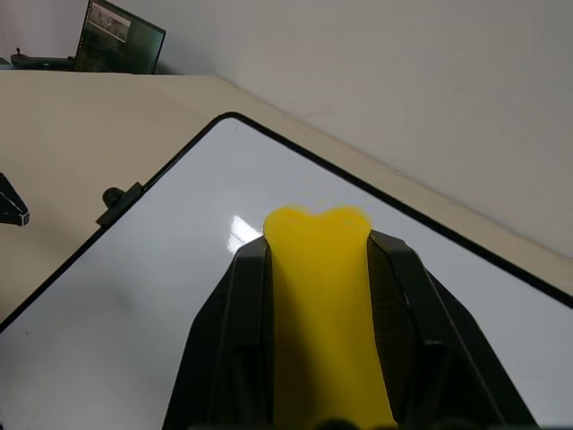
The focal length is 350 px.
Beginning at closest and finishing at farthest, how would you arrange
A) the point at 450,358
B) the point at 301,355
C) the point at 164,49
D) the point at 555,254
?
the point at 450,358, the point at 301,355, the point at 555,254, the point at 164,49

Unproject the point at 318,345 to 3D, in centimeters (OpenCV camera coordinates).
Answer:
(0.9, 3.3, 8.9)

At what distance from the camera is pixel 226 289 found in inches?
2.95

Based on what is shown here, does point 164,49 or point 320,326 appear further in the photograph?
point 164,49

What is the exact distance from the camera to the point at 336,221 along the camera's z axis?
10.0 cm

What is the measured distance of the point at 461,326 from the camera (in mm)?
64

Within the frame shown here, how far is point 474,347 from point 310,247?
4.6 centimetres

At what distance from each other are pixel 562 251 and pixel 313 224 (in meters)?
0.614

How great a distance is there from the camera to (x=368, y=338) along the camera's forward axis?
8.9cm

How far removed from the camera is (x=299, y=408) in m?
0.085

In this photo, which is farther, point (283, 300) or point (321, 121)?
point (321, 121)

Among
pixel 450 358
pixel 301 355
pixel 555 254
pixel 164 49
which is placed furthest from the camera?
pixel 164 49

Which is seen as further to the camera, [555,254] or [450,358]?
[555,254]

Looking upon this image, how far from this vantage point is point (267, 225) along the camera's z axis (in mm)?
102

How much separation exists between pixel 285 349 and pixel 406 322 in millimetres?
35

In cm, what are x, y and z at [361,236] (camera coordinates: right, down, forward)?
(2.2, 0.6, 9.8)

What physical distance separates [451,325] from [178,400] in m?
0.049

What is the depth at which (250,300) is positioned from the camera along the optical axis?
0.226 ft

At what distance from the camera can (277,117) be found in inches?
29.32

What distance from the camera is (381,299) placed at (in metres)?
0.082

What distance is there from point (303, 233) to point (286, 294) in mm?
18

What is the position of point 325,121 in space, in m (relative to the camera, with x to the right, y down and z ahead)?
(0.088, -0.187, 0.712)
